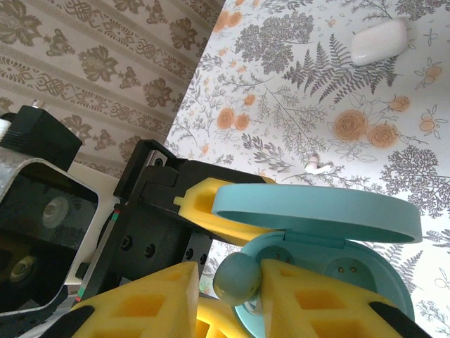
[request] quick one: does the white earbud at [318, 166] move right or left to get to the teal earbud at [238, 276]?
(A) left
(B) right
[reply] (A) left
[request] Would carrying the white case at [380, 41] to the teal earbud at [238, 276] move it farther from the camera or closer to the camera?
(A) farther
(B) closer
[reply] (B) closer
[request] Is the width of the teal earbud at [238, 276] too great for fingers that open to 30 mm?
(A) No
(B) Yes
[reply] (A) No
[request] The location of the white case at [380, 41]: how do I move the white earbud at [318, 166] there, using the camera's left/right, up/down and forward/back?
(A) right 61 mm, up 147 mm, back 40 mm
(B) right 61 mm, down 147 mm, back 40 mm
(C) left 61 mm, down 147 mm, back 40 mm
(D) left 61 mm, up 147 mm, back 40 mm
[reply] (A) right 61 mm, up 147 mm, back 40 mm
[request] Assuming the teal earbud at [238, 276] stays put, should the white earbud at [318, 166] be carried down or up in the picture to reach it?
(A) up
(B) down
[reply] (B) down
